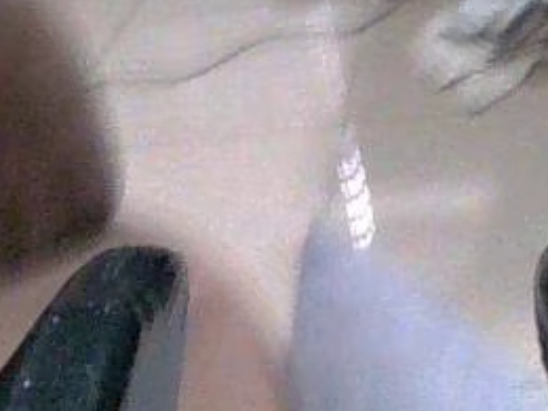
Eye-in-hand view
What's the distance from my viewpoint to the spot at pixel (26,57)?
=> 53.1cm.
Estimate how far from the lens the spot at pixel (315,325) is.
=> Close to 49.0cm.
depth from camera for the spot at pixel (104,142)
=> About 58.6cm.
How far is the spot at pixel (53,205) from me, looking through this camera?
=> Roughly 56.1cm.
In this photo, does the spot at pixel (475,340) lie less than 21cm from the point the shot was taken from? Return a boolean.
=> false
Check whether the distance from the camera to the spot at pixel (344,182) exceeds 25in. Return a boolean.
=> true
